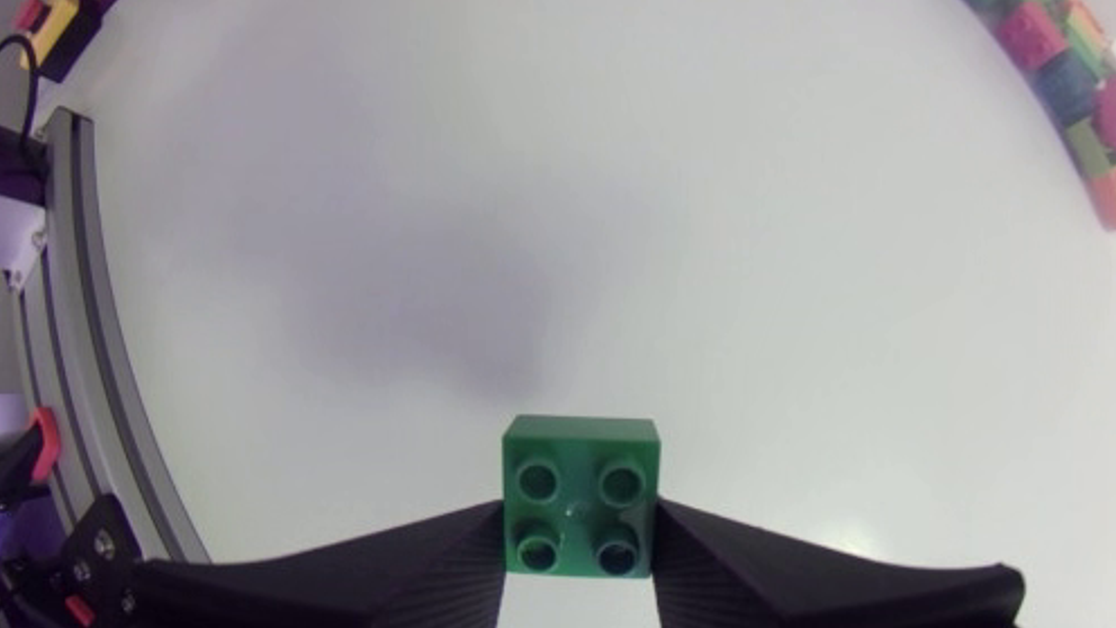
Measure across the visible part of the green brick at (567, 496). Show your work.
Real span ≈ 2.9 cm
Edges: (502, 494), (655, 500)
Span in the image = √((655 − 502)² + (500 − 494)²) = 153 px
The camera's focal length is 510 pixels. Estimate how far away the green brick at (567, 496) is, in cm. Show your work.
Distance = focal length × real span ÷ span in the image = 510 × 2.9 ÷ 153 = 9.7 cm
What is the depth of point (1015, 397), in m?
0.168
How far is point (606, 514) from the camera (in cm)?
9.6
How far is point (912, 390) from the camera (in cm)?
17.2
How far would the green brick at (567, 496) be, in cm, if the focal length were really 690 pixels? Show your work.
Distance = focal length × real span ÷ span in the image = 690 × 2.9 ÷ 153 = 13.1 cm
